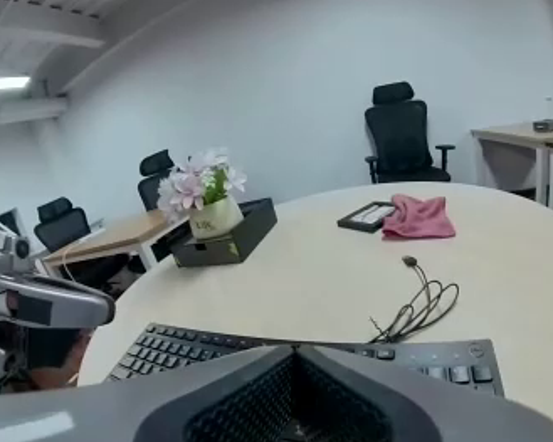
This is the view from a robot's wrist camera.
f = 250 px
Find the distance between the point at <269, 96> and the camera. About 2078 mm
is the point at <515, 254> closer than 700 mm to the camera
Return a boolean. True
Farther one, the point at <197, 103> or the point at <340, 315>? The point at <197, 103>
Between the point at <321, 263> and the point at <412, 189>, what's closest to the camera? The point at <321, 263>
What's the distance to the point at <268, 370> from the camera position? About 83 mm
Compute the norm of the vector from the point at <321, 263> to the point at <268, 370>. About 388 mm
